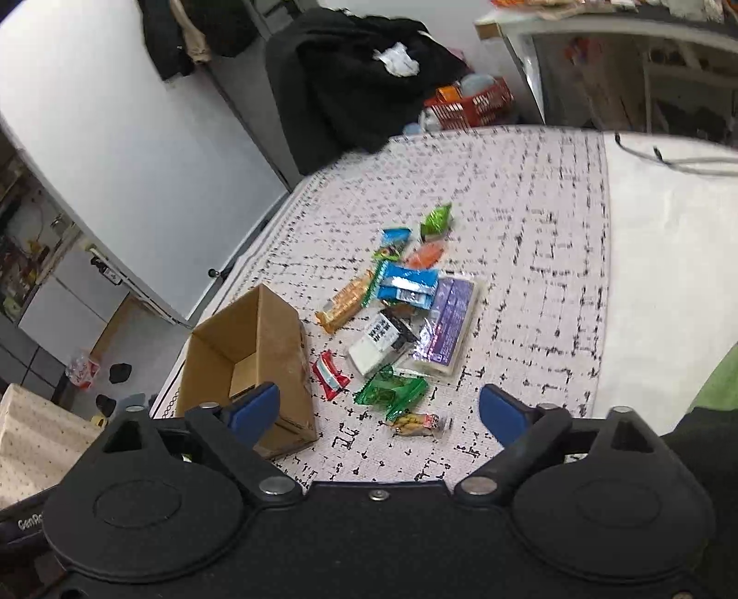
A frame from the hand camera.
(1) Guess how far the red packet at (329,373) is from the lens.
A: 19 cm
B: 39 cm
C: 9 cm
Solution: B
(2) Camera-to-spot at (414,110) range?
A: 102 cm
B: 37 cm
C: 72 cm
D: 52 cm
Solution: C
(3) Need depth of the small gold candy at (418,422) from the camera.
A: 72 cm
B: 47 cm
C: 110 cm
D: 30 cm
Solution: D
(4) From the camera's point of view, which is nearer: the spot at (356,351) or the green packet at (391,392)?
A: the spot at (356,351)
B: the green packet at (391,392)
Solution: B
(5) The spot at (346,51) — depth?
A: 31 cm
B: 64 cm
Solution: B
(6) distance from the green packet at (391,392) to the red packet at (329,373)?
A: 38 cm
B: 73 cm
C: 20 cm
D: 10 cm
Solution: D
(7) what is distance of the spot at (459,363) to the camera
A: 18 cm
B: 34 cm
C: 65 cm
Solution: B
